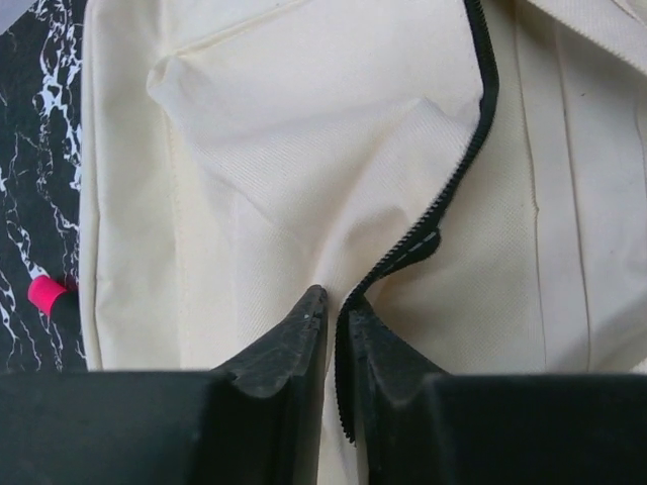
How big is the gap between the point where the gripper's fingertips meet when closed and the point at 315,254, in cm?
2.4

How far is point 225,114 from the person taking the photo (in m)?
0.20

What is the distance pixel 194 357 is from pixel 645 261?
0.641 ft

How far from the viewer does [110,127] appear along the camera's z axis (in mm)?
212

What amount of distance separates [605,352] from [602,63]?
106 millimetres

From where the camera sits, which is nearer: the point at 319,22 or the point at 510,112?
the point at 510,112

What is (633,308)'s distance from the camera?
0.490 ft

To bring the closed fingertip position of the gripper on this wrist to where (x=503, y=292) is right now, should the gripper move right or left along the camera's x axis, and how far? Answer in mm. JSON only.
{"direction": "right", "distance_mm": 66}

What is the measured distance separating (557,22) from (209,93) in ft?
0.50

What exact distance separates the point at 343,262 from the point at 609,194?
0.10m

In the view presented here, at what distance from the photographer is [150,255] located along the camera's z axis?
0.721ft

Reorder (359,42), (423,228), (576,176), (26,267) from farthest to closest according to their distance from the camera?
(26,267)
(359,42)
(576,176)
(423,228)

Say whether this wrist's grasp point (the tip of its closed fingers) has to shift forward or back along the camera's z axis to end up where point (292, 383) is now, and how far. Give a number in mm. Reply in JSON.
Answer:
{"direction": "back", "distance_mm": 78}

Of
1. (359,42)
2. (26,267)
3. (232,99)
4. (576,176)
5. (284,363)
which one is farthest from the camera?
(26,267)

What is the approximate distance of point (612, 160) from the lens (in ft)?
0.50

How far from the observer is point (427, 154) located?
14.4cm

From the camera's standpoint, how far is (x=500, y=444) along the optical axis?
0.03m

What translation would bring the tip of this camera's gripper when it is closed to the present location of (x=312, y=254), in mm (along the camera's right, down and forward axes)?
(-8, -15, 19)

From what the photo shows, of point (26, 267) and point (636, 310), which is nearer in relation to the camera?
point (636, 310)

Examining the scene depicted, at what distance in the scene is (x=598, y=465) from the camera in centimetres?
2.9

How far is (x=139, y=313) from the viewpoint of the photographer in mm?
217

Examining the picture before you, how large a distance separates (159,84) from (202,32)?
34 mm

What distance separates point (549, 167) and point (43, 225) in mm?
395

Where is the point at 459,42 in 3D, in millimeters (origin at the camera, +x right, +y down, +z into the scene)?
(53, -77, 167)

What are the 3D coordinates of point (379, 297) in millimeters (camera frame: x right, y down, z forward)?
(23, 22, 177)

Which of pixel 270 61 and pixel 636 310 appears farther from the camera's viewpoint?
pixel 270 61

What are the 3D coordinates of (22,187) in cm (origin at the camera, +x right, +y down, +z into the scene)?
(-26.9, -4.9, 39.9)
